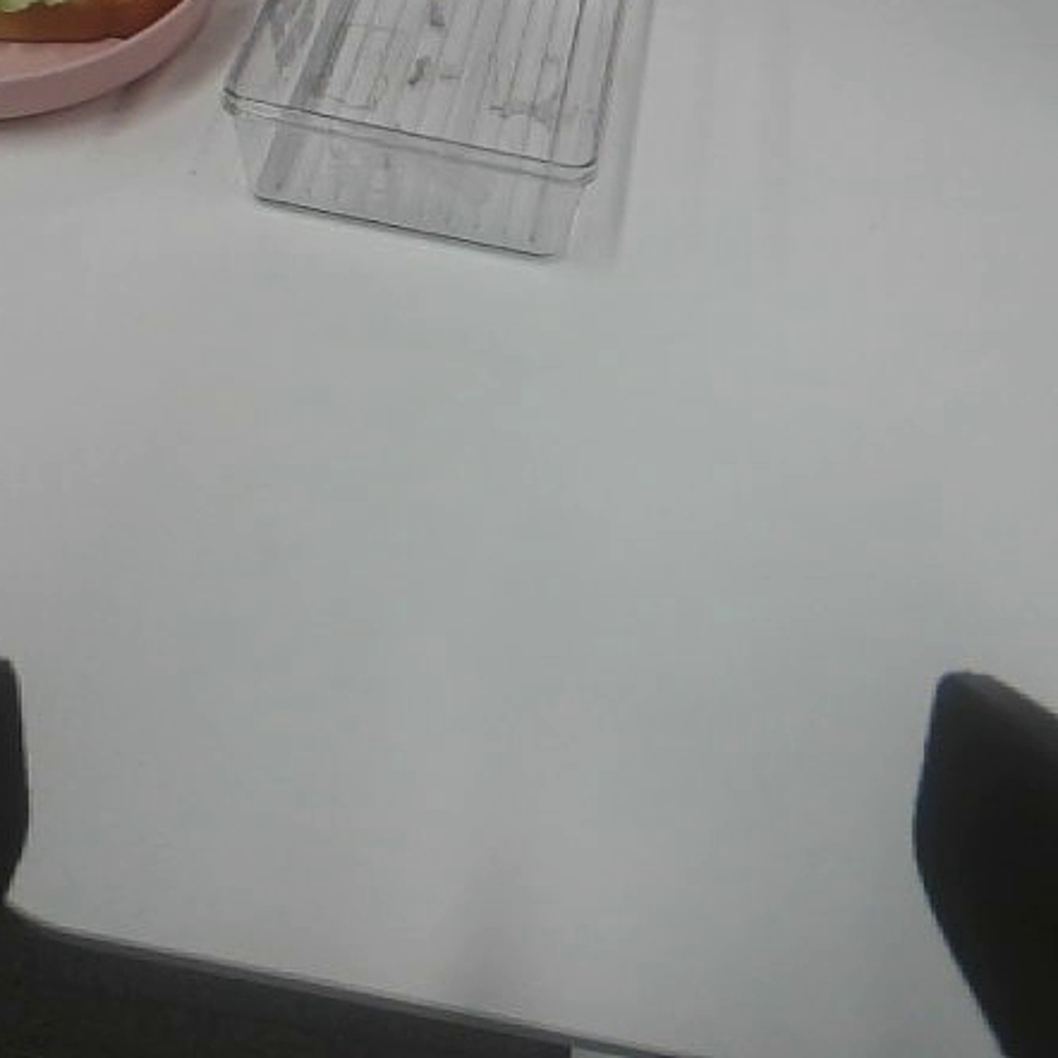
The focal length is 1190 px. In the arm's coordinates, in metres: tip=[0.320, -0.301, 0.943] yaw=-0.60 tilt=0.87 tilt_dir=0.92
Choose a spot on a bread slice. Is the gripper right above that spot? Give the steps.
Bread slice: at (118, 5)
Where the gripper would land: (413, 964)
Gap right in the picture ≈ -0.122 m
Gap up in the picture ≈ 0.345 m
Picture right, in the arm's axes = (cos(yaw), sin(yaw)) = (cos(-0.60), sin(-0.60)) = (0.825, -0.565)
Picture up, in the arm's axes = (-sin(yaw), cos(yaw)) = (0.565, 0.825)
Move = gap right × picture right + gap up × picture up = -0.122 × (0.825, -0.565) + 0.345 × (0.565, 0.825) = (0.094, 0.354) m
New position = tip + move = (0.320, -0.301) + (0.094, 0.354) = (0.414, 0.053) m
Length of the move = √(0.094² + 0.354²) = 0.366 m
Lined up (within 0.02 m)? 0.366 ≥ 0.02, so no
